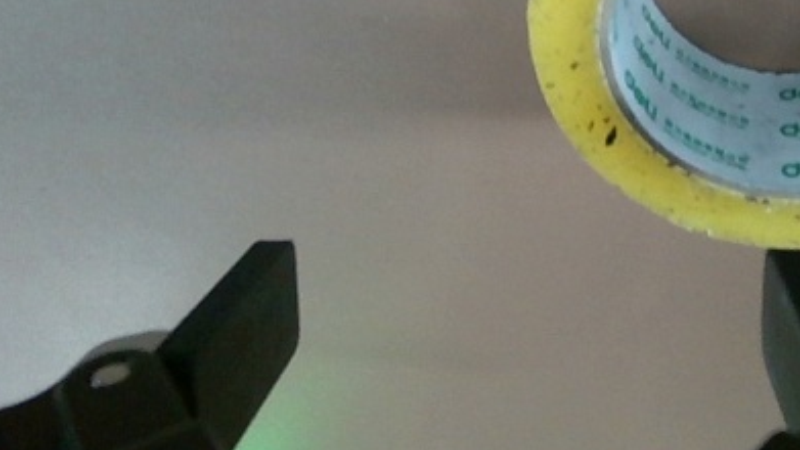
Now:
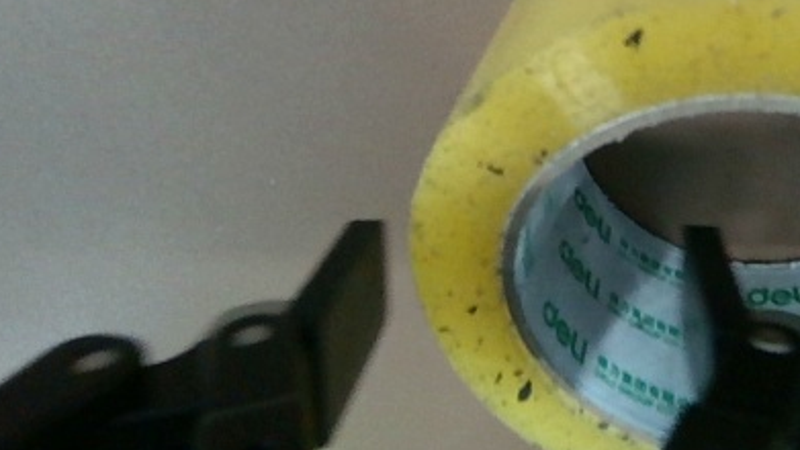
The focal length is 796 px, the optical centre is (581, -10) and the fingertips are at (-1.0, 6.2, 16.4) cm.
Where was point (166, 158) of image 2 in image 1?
[297, 4]
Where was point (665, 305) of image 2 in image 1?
[714, 97]
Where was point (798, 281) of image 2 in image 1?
out of view
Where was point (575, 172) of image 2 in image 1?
out of view
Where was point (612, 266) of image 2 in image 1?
[672, 65]
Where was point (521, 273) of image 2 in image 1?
[611, 38]
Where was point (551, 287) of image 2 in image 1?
[629, 62]
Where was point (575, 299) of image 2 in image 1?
[647, 77]
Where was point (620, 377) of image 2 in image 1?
[682, 135]
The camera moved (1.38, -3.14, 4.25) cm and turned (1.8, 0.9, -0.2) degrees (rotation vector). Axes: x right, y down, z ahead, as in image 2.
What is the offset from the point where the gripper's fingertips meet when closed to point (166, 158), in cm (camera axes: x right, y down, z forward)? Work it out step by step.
Match in image 1: (297, 4)
Lens distortion: small
With the camera's turn undone = (297, 4) rotated by (-1.8, -0.9, 0.2) degrees = (282, 28)
Shift in y = 28 - 158 = -130 px
Pixels from centre = 28 - (-10) = 38 px
Depth = (focal length * move down - pixels from centre * move ahead) / shift = (796 * (-3.14) - 38 * 4.25) / (-130) = (-2499.44 - 161.5) / (-130) = -2660.94 / (-130) = 20.5 cm
Right of the camera = (x - centre x) * depth / focal length = (166 - 581) * 20.5 / 796 = -10.7 cm
Down from the camera = (y - centre y) * depth / focal length = (158 - (-10)) * 20.5 / 796 = 4.3 cm
Offset = (right, down, depth) - fingertips = (-10.7, 4.3, 20.5) - (-1.0, 6.2, 16.4) = (-9.7, -1.9, 4.1) cm
If I closed now, would that point be between the fingertips? no
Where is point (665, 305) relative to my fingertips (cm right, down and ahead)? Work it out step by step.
Match in image 1: (714, 97)
Lens distortion: small
With the camera's turn undone = (714, 97) rotated by (-1.8, -0.9, 0.2) degrees = (701, 123)
Shift in y = 123 - 305 = -182 px
Pixels from centre = 123 - (-10) = 133 px
Depth = (focal length * move down - pixels from centre * move ahead) / shift = (796 * (-3.14) - 133 * 4.25) / (-182) = (-2499.44 - 565.25) / (-182) = -3064.69 / (-182) = 16.8 cm
Right of the camera = (x - centre x) * depth / focal length = (665 - 581) * 16.8 / 796 = 1.8 cm
Down from the camera = (y - centre y) * depth / focal length = (305 - (-10)) * 16.8 / 796 = 6.6 cm
Offset = (right, down, depth) - fingertips = (1.8, 6.6, 16.8) - (-1.0, 6.2, 16.4) = (2.8, 0.4, 0.4) cm
If I closed now, would that point be between the fingertips? maybe
